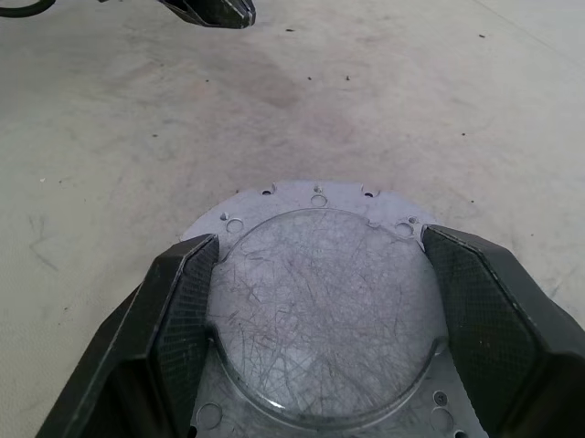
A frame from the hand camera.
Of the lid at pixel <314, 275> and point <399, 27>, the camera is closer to the lid at pixel <314, 275>.
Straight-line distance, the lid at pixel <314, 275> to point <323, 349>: 20 mm.
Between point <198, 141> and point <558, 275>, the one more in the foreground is point <558, 275>.
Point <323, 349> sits 82 mm from the camera.
